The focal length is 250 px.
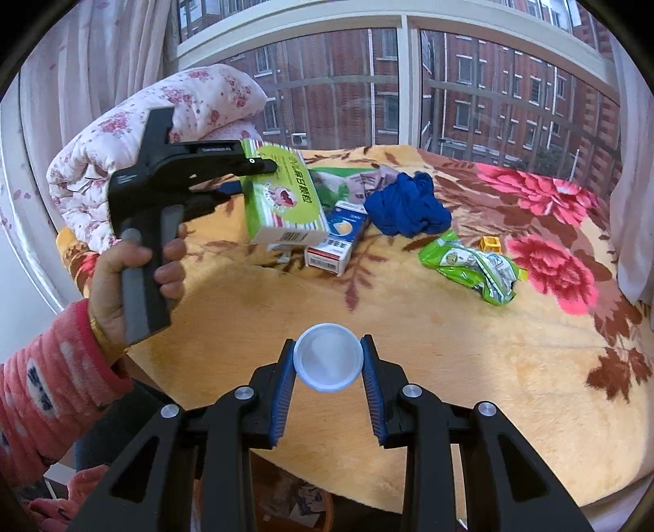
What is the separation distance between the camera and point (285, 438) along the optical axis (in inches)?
6.59

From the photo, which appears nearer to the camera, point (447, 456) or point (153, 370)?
point (447, 456)

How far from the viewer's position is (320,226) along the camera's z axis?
277 mm

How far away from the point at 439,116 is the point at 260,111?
0.547 meters

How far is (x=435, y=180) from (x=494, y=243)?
0.257m

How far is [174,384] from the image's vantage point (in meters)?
0.213

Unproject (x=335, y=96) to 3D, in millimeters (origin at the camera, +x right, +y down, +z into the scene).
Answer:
(19, -610, 652)

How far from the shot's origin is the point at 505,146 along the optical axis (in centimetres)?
53.3

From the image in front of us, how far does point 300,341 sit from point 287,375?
2.1 centimetres

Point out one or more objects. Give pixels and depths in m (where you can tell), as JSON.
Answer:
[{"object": "crumpled green wrapper", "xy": [474, 266], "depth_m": 0.265}, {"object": "small white cup", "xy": [329, 355], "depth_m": 0.109}, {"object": "pink sleeve", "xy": [49, 381]}, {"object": "yellow blanket", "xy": [408, 327], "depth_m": 0.237}, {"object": "crumpled blue cloth", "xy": [408, 204], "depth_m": 0.311}, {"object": "green medicine box", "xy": [281, 197], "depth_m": 0.254}]

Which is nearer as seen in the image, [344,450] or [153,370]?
[344,450]

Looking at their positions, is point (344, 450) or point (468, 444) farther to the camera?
point (344, 450)

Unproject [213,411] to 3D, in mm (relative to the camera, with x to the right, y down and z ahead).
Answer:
(-37, 41, 67)

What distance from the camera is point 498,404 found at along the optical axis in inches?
6.43

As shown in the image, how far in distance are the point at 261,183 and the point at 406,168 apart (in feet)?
1.375

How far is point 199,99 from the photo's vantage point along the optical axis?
1.359 feet

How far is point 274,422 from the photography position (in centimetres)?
6.9

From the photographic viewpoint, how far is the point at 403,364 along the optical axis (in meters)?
0.200
